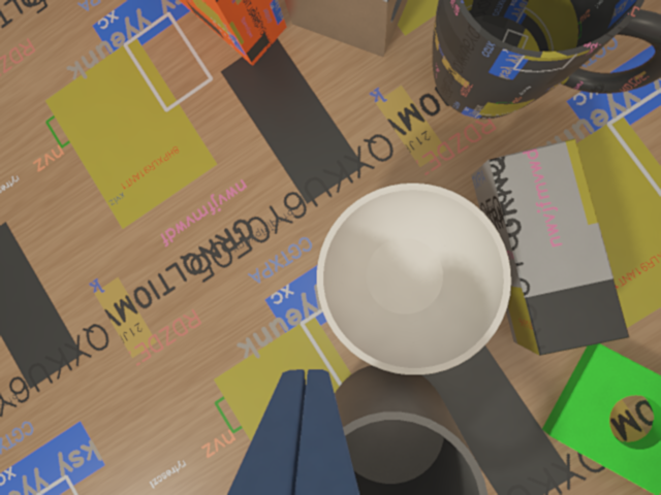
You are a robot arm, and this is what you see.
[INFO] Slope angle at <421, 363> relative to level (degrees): 80
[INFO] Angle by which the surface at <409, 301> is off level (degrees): 0
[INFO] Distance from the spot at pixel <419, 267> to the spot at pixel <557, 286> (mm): 68
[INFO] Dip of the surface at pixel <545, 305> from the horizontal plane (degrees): 0
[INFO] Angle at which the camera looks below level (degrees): 84
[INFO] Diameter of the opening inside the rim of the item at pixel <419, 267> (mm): 83
